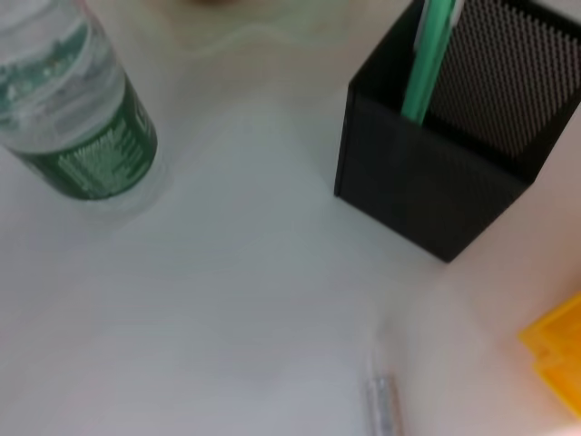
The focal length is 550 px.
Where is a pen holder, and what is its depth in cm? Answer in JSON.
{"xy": [454, 154], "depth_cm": 19.2}
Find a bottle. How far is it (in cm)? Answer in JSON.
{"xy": [77, 109], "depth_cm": 20.8}
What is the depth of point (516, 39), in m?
0.221
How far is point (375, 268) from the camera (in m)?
0.283
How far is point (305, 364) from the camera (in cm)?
26.6
